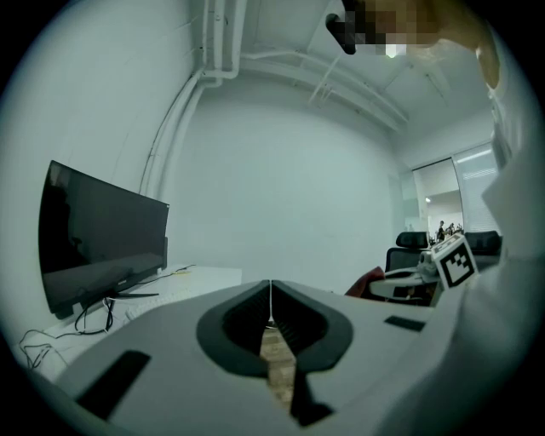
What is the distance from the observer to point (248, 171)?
1.215 metres

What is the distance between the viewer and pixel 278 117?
137.8 centimetres

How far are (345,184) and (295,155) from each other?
0.772 metres

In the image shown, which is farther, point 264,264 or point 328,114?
point 328,114

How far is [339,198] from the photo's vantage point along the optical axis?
1488mm

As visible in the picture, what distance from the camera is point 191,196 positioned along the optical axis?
104.4cm

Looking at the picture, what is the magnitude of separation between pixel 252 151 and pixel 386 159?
255.3cm

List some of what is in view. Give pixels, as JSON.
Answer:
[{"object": "monitor", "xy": [102, 239]}]

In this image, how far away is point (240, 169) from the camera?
1196 mm

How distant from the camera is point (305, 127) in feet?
4.806

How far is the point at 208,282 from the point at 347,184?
1860 millimetres

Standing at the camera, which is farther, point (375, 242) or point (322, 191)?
point (375, 242)

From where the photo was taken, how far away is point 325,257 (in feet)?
4.528

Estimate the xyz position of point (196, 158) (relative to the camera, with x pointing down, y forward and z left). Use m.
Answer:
(-0.573, 1.071, 0.725)

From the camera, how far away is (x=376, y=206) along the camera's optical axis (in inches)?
65.64

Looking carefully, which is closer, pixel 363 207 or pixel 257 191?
pixel 257 191

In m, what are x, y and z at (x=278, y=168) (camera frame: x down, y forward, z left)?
(-0.530, 1.306, -0.068)

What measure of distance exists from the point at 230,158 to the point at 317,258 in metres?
1.397
